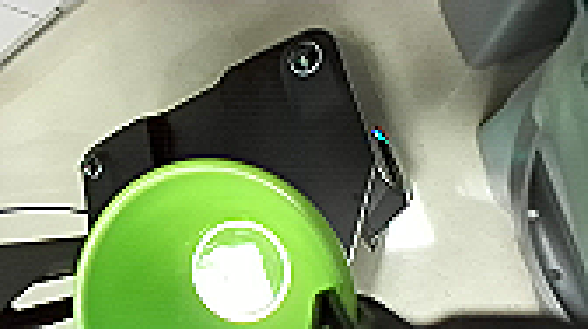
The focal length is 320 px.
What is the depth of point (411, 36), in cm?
69.5
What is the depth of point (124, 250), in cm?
15.1
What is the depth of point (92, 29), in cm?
111.8
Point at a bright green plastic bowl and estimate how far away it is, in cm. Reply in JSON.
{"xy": [211, 253], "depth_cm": 17.1}
